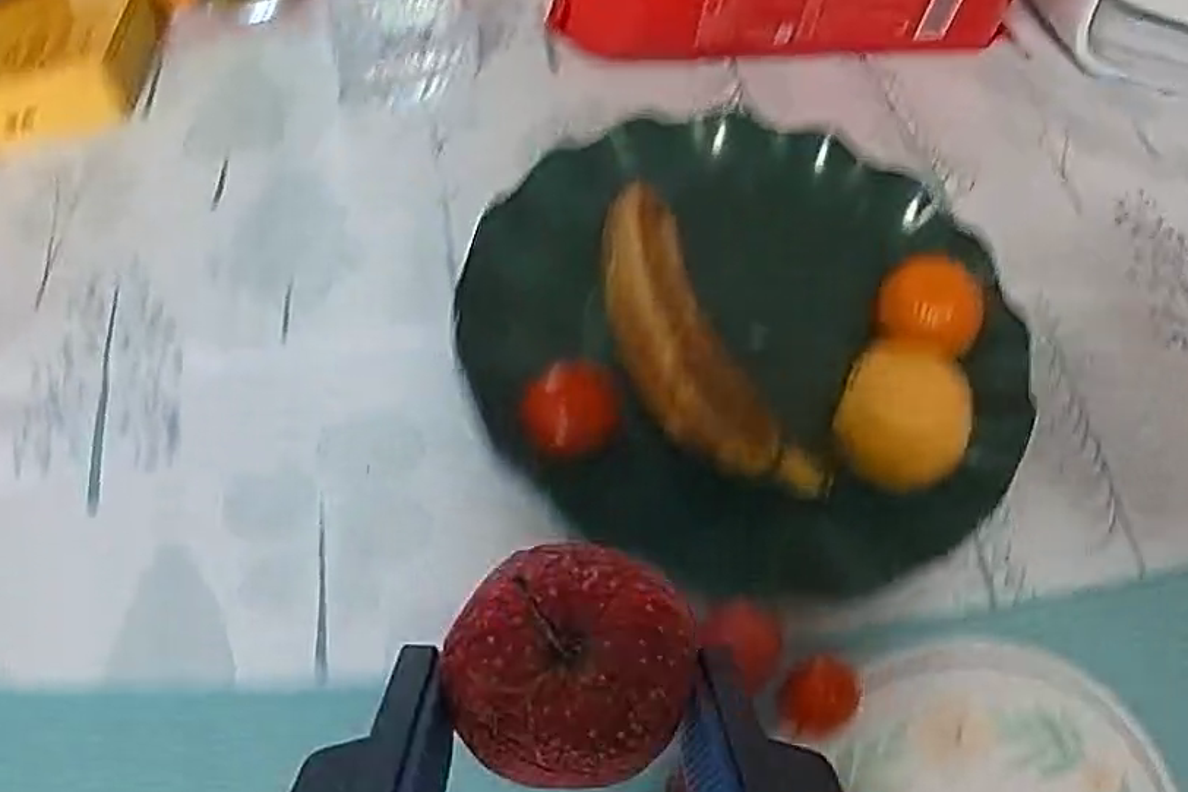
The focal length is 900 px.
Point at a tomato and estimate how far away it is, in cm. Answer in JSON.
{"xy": [569, 410], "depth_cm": 32.1}
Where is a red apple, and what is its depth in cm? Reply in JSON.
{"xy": [569, 660], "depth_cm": 10.5}
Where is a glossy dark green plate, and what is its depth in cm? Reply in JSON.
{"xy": [789, 224], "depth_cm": 39.8}
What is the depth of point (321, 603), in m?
0.32
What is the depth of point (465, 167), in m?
0.42
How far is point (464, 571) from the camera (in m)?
0.33
